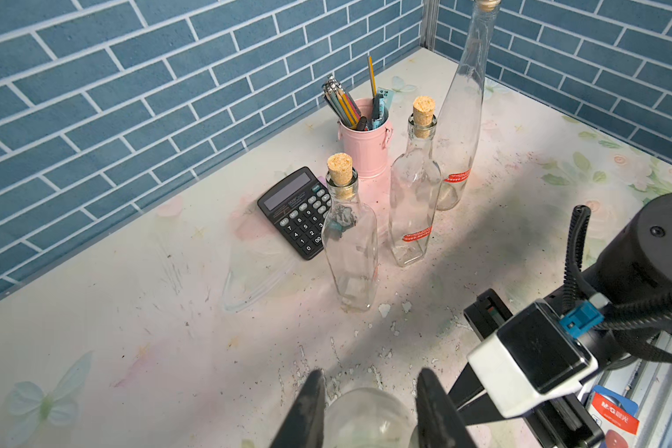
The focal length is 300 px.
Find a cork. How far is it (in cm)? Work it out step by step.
Location: (341, 163)
Opposite edges: (339, 153), (339, 186)
Apparent size = 186 - 153 = 33 px
Real size: about 2.8 cm
Depth = focal length * real size / apparent size = 300 * 2.8 / 33 = 25.5 cm
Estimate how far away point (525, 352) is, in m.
0.146
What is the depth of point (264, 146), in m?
0.673
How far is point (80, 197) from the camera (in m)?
0.519
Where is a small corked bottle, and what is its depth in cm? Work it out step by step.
Location: (349, 229)
Opposite edges: (321, 231), (376, 231)
Apparent size = 376 - 321 = 55 px
Real size: about 6.1 cm
Depth = focal length * real size / apparent size = 300 * 6.1 / 55 = 33.3 cm
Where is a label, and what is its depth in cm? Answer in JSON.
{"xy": [422, 233], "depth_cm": 44.0}
